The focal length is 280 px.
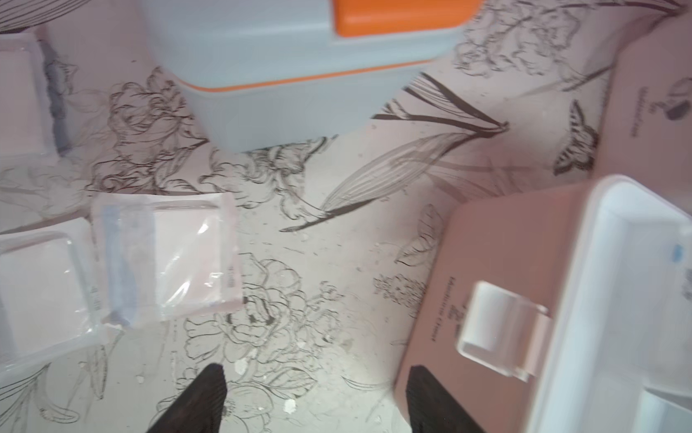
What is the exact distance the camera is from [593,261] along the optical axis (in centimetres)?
18.2

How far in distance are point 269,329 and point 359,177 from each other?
157 millimetres

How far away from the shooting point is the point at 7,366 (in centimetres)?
17.9

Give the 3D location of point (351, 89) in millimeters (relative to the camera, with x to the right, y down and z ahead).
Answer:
(2, -67, 159)

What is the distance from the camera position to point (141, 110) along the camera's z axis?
218 mm

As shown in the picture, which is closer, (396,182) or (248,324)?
(248,324)

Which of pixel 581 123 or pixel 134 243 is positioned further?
pixel 581 123

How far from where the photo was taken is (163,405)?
21.1cm

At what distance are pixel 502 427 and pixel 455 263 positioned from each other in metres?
0.120

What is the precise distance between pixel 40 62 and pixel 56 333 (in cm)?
19.7

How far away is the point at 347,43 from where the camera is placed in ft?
0.384

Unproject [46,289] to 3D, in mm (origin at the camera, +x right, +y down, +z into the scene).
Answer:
(-232, 53, 190)

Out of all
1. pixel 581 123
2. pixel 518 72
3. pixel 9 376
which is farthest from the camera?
pixel 581 123

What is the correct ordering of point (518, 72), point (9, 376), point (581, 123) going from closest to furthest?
point (9, 376) < point (518, 72) < point (581, 123)

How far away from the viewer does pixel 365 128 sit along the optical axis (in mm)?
279

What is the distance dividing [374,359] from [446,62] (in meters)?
0.296

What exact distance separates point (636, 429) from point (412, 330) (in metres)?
0.152

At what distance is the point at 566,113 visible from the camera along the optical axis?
358 mm

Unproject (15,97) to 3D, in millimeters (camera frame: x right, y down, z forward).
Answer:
(-244, -83, 182)

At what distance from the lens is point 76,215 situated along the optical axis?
0.201 metres

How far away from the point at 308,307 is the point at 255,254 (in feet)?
0.221

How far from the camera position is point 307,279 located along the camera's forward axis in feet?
0.832

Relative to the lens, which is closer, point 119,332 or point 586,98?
point 119,332
